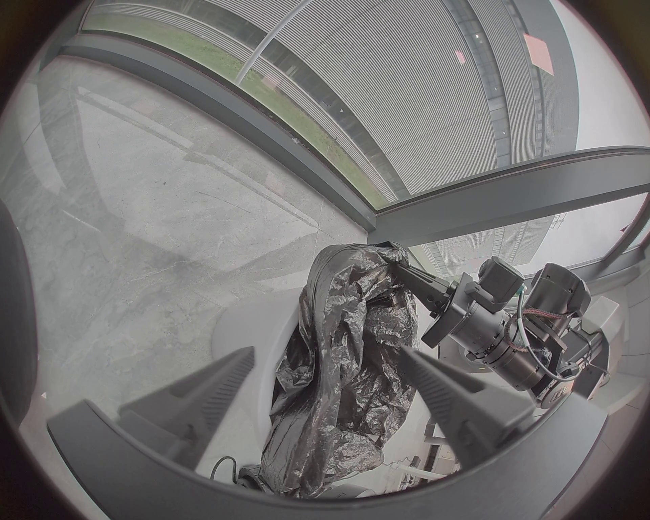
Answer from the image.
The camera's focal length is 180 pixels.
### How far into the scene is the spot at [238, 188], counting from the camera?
about 34.2 centimetres

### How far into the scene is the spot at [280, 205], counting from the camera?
about 42.0 centimetres

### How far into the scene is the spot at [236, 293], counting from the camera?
about 31.1 centimetres

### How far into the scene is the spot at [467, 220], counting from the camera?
about 45.0 centimetres

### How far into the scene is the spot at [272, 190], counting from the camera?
about 40.8 centimetres

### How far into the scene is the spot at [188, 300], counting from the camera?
about 24.3 centimetres

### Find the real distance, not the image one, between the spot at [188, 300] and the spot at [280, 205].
about 29.4 centimetres

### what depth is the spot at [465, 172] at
about 45.2 centimetres

